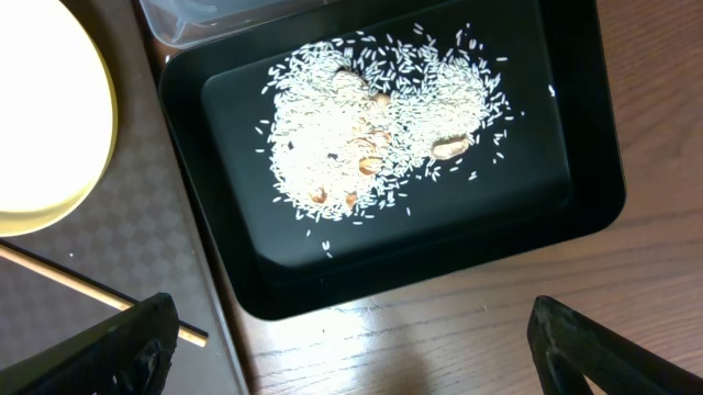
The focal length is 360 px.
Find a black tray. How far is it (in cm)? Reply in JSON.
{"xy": [543, 198], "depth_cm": 27.3}
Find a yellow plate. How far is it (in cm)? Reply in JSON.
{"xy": [57, 91], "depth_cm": 25.5}
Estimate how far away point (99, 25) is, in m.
0.249
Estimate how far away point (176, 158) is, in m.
0.265
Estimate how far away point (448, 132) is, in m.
0.261
